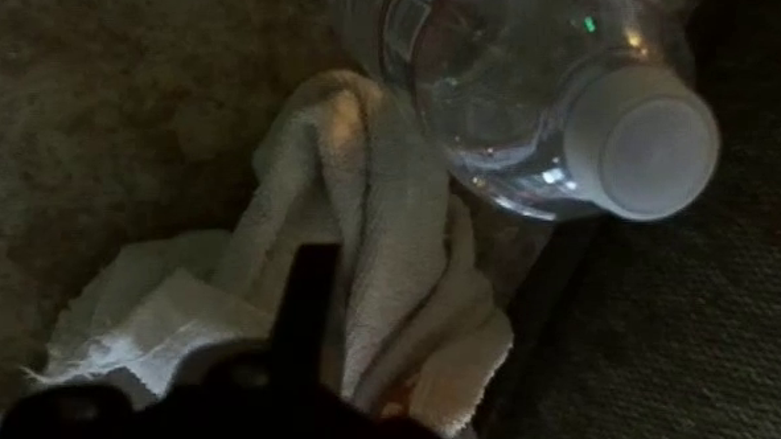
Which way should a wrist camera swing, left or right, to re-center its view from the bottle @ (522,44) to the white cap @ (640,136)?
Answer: right
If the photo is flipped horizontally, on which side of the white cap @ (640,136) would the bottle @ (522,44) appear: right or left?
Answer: right
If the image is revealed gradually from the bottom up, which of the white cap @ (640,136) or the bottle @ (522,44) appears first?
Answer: the white cap
